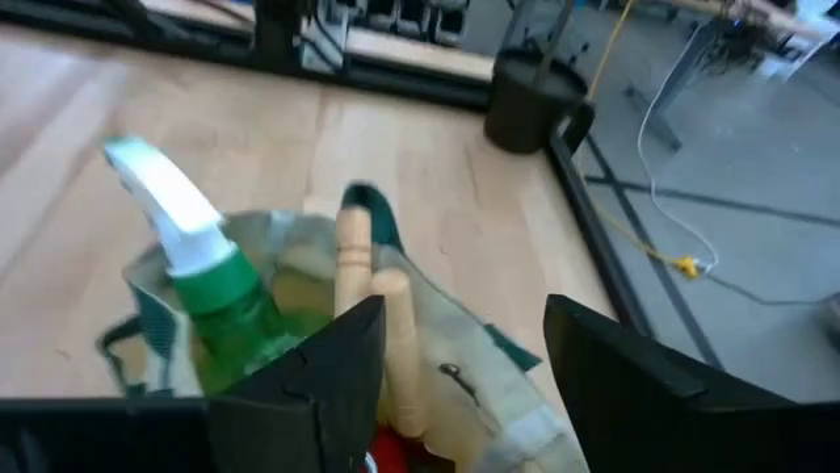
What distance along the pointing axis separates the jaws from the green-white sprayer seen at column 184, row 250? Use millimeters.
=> It's 53 millimeters.
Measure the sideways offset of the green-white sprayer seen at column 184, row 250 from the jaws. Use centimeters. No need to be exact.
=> Just about 10 centimeters to the left.
